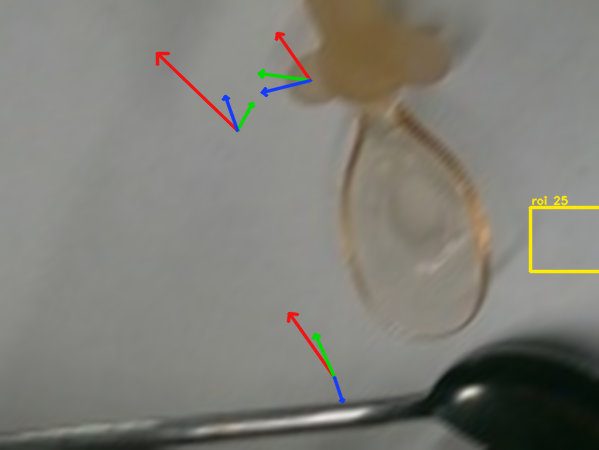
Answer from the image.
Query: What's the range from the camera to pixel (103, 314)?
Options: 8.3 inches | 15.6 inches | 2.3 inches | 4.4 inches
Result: 8.3 inches
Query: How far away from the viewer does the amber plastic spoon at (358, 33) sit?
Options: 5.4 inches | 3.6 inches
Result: 5.4 inches
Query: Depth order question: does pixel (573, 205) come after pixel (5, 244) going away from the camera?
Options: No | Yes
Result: No
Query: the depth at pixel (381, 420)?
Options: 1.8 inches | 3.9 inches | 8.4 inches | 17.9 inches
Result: 8.4 inches
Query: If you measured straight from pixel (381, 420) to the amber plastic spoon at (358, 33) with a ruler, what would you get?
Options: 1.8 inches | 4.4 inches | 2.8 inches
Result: 4.4 inches
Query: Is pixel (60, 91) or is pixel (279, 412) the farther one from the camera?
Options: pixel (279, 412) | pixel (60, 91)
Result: pixel (279, 412)
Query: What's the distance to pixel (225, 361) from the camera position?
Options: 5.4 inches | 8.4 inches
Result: 8.4 inches
